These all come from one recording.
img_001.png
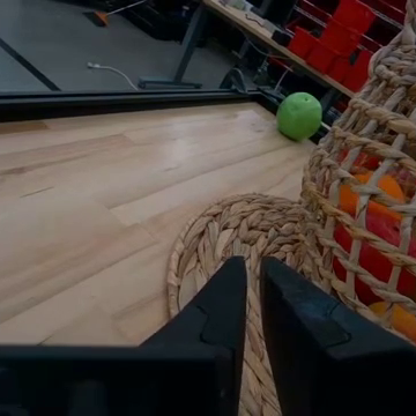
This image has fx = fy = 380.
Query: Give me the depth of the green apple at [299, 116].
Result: Seen from the camera, the green apple at [299, 116] lies at a depth of 26.0 in.
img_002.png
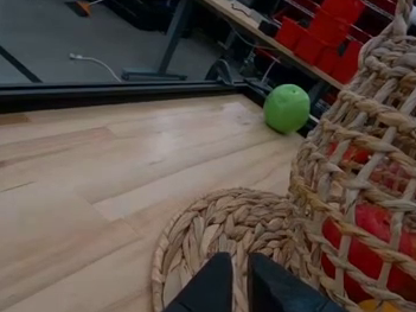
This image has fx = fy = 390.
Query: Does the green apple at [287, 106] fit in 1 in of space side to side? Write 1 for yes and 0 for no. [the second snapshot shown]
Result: 0
